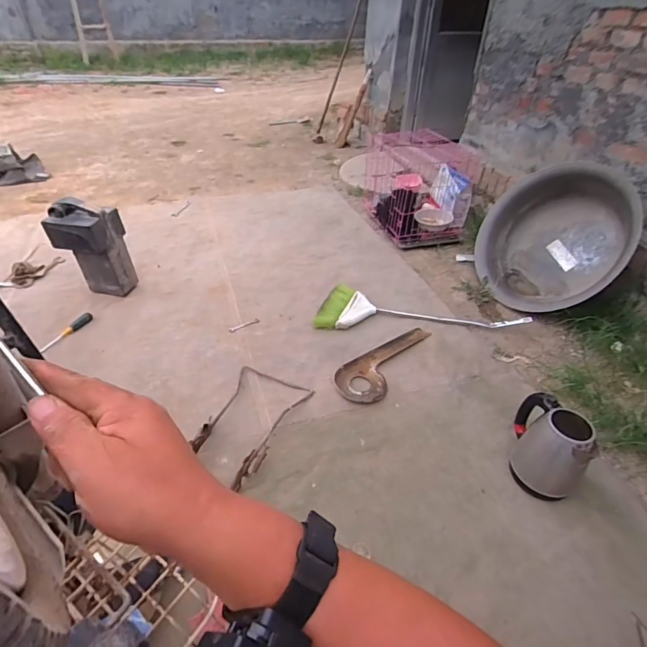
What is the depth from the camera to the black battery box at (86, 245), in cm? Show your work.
Edge pixels: (57, 200), (134, 289)
Physical size across the view ≈ 46.1 cm
Size in pixels = √((134 − 57)² + (289 − 200)²) = 118 px
Focal length ≈ 400 px
Depth = focal length × physical size ÷ size in pixels = 400 × 46.1 ÷ 118 = 156.3 cm
